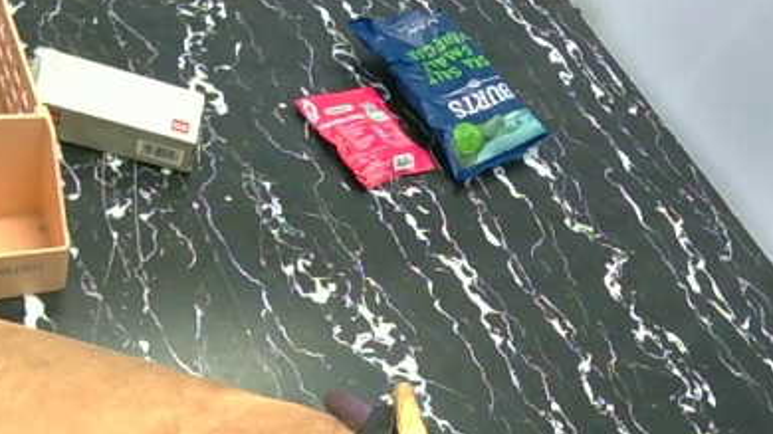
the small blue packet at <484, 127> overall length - 0.17 m
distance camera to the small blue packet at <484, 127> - 0.71 m
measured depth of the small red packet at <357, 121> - 0.68 m
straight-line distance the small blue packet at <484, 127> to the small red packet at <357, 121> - 0.12 m
